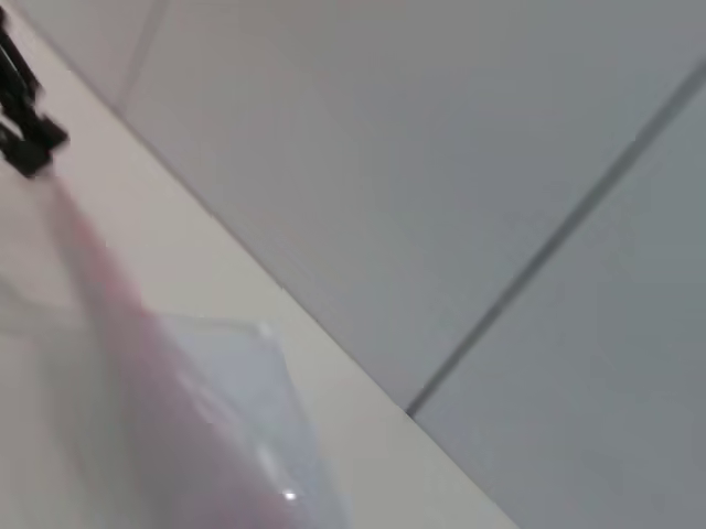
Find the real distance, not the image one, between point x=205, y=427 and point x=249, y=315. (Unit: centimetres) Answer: Estimated: 12.0 cm.
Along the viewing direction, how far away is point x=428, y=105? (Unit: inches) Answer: The depth is 17.8 in.
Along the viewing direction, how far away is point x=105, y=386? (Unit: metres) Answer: Roughly 0.380 m.
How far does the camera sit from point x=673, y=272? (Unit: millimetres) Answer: Point x=673, y=272 sits about 390 mm away.
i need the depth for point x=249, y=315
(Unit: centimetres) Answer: The depth is 50.0 cm.
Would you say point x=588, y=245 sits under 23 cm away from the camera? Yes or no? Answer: no
